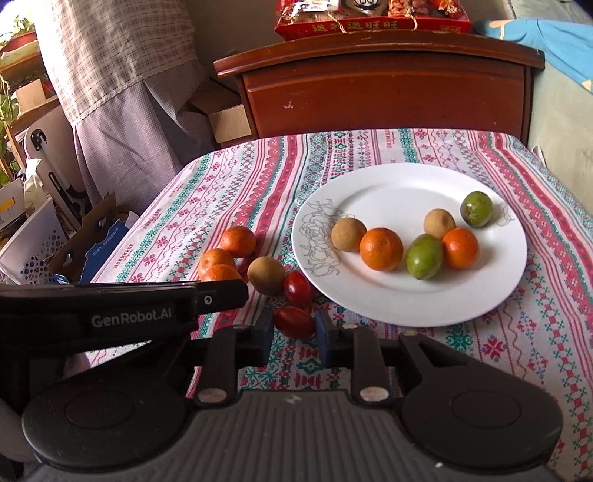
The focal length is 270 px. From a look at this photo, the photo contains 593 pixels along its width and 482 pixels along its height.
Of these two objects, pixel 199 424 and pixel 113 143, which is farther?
pixel 113 143

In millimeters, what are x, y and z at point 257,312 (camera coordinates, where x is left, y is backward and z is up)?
(26, -198, -46)

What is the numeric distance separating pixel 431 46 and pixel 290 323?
36.2cm

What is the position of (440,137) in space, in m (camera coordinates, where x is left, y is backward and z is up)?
(-0.210, -0.329, 0.159)

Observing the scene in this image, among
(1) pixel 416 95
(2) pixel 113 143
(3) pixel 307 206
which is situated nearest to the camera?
(3) pixel 307 206

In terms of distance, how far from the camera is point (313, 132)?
1.232ft

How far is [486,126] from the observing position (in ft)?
1.008

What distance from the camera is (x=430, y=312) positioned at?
15.2 centimetres

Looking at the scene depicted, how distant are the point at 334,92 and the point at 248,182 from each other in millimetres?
178

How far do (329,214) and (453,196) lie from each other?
5.07 inches

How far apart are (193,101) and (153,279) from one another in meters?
0.479

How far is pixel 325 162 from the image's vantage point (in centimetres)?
34.9

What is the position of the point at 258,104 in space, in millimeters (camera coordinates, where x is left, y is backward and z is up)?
(53, -378, 221)

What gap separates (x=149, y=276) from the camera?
10.04 inches

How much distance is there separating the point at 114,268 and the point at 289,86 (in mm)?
338

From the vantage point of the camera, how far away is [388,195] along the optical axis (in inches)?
10.30

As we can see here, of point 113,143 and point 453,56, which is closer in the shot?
point 453,56

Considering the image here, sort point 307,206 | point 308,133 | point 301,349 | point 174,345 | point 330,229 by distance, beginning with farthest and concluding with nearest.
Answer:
1. point 308,133
2. point 307,206
3. point 330,229
4. point 301,349
5. point 174,345

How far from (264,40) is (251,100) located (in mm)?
444

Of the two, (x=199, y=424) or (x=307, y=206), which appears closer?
(x=199, y=424)

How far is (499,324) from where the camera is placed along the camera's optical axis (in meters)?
0.141

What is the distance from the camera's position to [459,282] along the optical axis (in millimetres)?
168

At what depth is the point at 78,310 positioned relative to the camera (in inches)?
2.56
